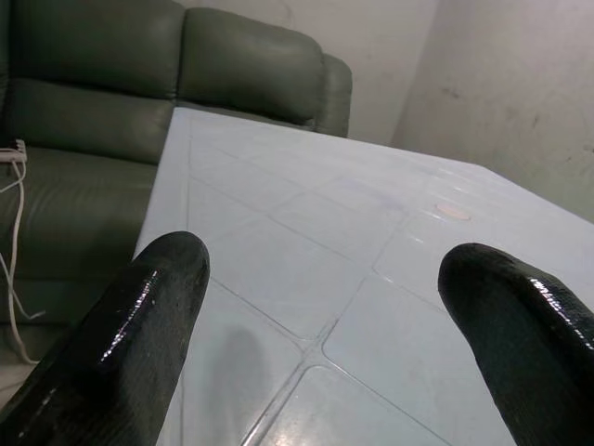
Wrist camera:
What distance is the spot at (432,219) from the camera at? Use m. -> approx. 0.486m
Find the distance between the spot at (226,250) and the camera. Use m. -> approx. 0.285m
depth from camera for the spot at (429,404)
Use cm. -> approx. 19.8cm
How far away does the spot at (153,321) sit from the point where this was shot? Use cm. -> approx. 6.7cm
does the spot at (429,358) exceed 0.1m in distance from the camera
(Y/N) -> Y
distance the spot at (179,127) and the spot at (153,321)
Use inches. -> approx. 22.8in
